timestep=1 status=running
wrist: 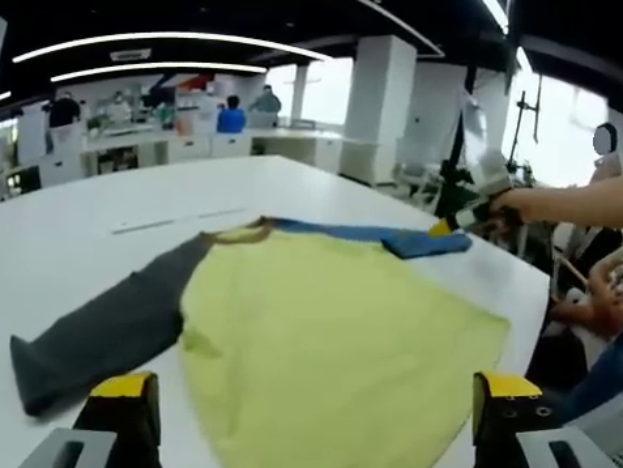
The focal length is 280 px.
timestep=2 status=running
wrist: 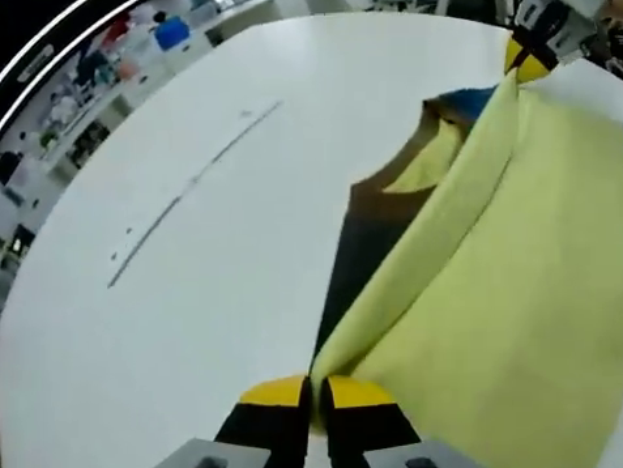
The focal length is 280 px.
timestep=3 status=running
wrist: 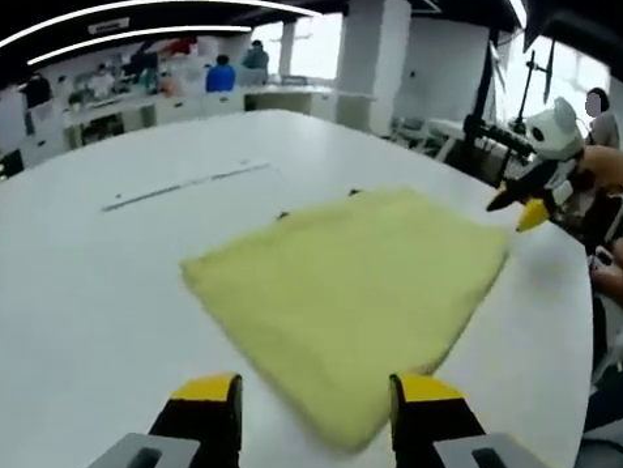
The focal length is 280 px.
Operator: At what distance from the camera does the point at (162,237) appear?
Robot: Approximately 0.9 ft.
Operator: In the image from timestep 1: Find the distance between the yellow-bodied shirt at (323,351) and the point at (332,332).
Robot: Approximately 0.1 ft.
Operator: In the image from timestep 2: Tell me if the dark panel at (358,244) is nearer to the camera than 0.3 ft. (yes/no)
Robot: No.
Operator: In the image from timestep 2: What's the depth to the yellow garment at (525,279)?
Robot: Approximately 0.4 ft.
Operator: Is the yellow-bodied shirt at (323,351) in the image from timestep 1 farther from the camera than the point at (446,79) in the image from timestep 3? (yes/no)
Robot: No.
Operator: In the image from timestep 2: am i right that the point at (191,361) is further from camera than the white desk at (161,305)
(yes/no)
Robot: No.
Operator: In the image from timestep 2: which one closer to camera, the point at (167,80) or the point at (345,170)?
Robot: The point at (345,170).
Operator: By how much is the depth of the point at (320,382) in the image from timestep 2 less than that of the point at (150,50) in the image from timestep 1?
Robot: 13.9 ft.
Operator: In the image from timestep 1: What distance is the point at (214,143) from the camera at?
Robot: Approximately 7.5 ft.
